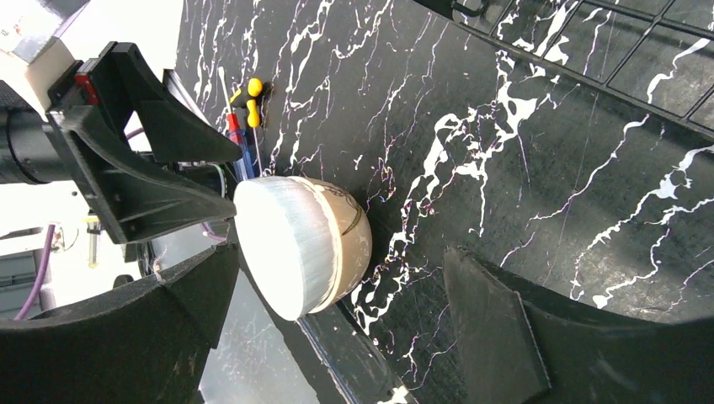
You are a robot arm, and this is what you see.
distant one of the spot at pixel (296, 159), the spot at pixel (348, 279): The spot at pixel (296, 159).
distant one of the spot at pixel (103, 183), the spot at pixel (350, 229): The spot at pixel (350, 229).
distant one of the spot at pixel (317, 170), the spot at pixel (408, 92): The spot at pixel (317, 170).
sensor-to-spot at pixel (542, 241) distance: 0.23 m.
